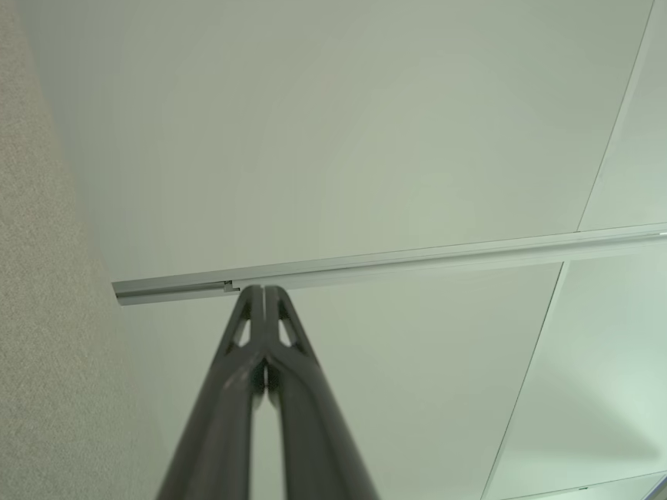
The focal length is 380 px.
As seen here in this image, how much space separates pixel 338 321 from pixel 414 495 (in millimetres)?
798

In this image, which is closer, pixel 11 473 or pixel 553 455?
pixel 11 473

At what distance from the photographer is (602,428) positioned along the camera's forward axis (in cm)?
136.0

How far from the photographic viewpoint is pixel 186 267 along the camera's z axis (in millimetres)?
735

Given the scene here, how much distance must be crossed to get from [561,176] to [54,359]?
899 millimetres

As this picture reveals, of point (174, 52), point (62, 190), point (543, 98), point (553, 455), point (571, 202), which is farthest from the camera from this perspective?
point (553, 455)

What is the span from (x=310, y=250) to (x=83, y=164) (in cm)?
45.2

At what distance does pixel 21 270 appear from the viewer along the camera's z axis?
0.230 meters

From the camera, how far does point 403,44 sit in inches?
25.33

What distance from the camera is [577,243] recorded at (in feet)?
2.991

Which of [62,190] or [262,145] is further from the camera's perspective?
[262,145]

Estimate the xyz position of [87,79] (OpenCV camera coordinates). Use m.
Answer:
(-0.382, -0.271, 0.544)

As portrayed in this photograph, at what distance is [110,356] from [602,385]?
54.76 inches

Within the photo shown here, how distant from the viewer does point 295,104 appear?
2.133 feet

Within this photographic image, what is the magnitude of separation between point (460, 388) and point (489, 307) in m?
0.278

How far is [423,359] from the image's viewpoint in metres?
1.002

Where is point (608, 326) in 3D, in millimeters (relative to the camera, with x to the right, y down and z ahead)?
(728, 205, 1095)

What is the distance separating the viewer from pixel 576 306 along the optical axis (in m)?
1.029

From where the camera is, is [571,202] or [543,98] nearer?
[543,98]

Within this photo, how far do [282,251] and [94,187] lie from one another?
0.373 metres

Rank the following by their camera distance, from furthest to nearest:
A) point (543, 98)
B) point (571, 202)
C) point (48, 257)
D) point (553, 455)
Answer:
point (553, 455)
point (571, 202)
point (543, 98)
point (48, 257)

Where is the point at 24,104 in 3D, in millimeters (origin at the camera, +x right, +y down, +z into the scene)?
(-250, -121, 273)

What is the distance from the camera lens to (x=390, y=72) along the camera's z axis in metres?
0.660
